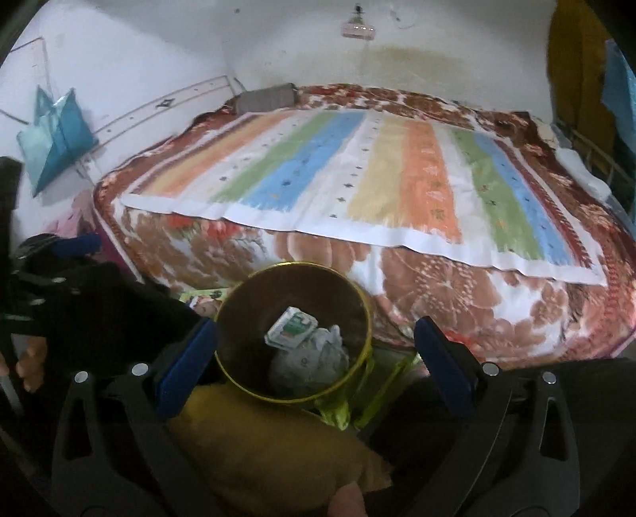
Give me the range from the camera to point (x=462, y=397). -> 6 centimeters
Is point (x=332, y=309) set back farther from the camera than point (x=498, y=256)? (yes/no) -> Yes
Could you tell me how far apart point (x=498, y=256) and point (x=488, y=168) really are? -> 40 centimeters
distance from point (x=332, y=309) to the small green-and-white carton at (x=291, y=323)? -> 9 centimeters
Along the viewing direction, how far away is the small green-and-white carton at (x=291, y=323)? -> 49 centimeters
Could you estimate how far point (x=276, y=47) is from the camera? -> 115 centimeters
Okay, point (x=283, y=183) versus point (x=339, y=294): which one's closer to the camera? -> Point (x=339, y=294)
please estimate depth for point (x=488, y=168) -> 57 centimeters
